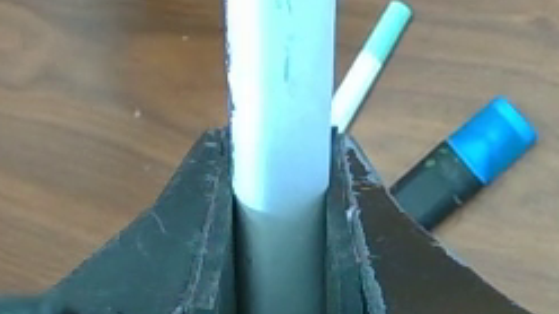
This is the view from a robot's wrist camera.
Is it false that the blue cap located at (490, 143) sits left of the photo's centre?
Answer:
yes
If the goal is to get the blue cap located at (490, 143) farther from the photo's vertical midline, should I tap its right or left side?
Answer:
left
